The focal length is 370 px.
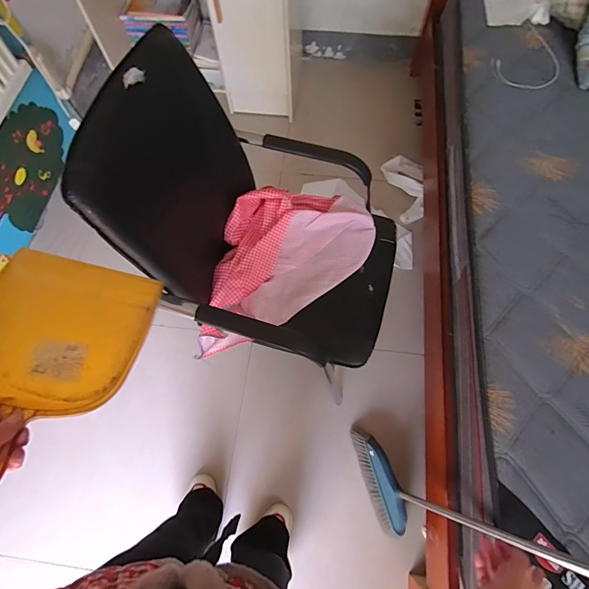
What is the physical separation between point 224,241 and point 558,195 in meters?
0.954

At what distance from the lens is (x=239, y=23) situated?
1.440 m

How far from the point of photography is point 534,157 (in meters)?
1.090

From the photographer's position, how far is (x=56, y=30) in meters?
1.608

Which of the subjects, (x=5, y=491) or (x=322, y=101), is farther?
(x=322, y=101)

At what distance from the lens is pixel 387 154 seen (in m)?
1.799

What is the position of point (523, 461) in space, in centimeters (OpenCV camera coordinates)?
(48.7, 35.4, 78.5)

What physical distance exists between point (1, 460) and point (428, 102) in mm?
1825

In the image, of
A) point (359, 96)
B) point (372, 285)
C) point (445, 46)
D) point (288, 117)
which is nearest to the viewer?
point (372, 285)

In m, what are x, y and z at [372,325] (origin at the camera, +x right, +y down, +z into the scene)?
(0.209, 0.083, 0.986)

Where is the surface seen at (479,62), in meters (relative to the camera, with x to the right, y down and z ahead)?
(0.612, -0.770, 1.224)

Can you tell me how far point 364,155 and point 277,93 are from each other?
0.493 meters

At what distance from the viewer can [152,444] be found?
132.6cm

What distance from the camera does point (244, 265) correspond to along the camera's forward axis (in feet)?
3.281

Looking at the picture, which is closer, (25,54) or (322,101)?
(25,54)

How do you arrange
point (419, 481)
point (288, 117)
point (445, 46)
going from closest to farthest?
point (419, 481) < point (445, 46) < point (288, 117)

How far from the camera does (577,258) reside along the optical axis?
3.102ft

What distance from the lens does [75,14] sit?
1.617 metres

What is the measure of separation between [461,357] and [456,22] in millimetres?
1275

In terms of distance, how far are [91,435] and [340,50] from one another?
2.094m

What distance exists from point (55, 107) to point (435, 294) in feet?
5.725

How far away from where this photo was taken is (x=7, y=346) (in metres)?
0.539

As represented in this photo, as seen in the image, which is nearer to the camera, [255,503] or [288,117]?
[255,503]
